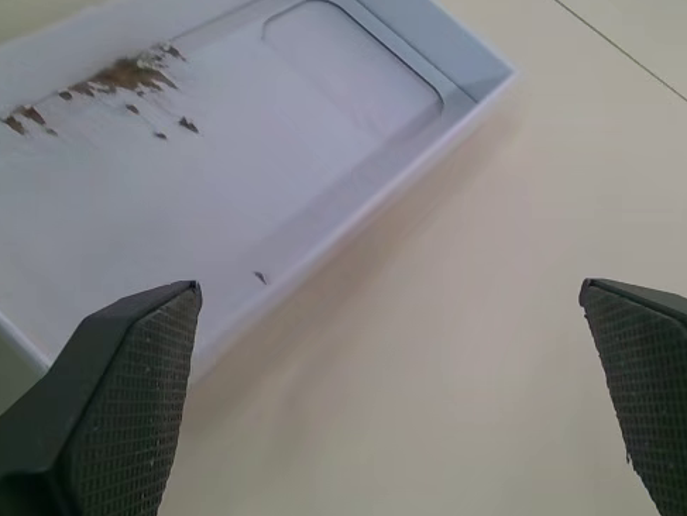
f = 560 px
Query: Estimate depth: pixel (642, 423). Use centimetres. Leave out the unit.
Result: 8.3
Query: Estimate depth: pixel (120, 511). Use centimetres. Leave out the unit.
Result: 6.6
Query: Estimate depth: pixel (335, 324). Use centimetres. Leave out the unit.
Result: 17.9
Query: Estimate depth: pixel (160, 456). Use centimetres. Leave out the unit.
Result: 8.0
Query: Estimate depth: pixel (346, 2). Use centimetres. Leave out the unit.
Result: 26.1
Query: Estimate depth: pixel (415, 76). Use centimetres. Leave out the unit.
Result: 25.6
